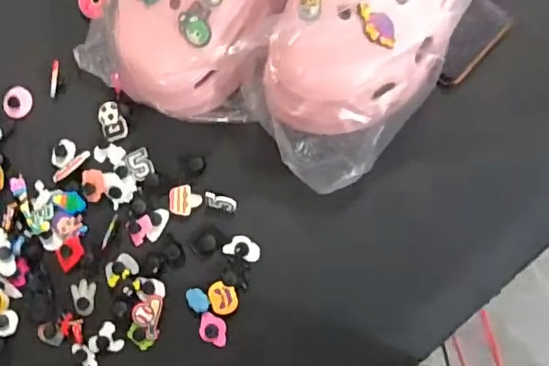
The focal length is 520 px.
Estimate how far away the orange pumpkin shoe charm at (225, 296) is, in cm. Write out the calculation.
Opposite edges: (221, 280), (221, 316)
Real span ≈ 2.9 cm
Span in the image = 316 - 280 = 36 px
Depth = focal length * real span / span in the image = 520 * 2.9 / 36 = 41.9 cm
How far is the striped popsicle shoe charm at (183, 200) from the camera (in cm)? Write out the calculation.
Opposite edges: (168, 200), (202, 200)
Real span ≈ 2.8 cm
Span in the image = 202 - 168 = 34 px
Depth = focal length * real span / span in the image = 520 * 2.8 / 34 = 42.8 cm
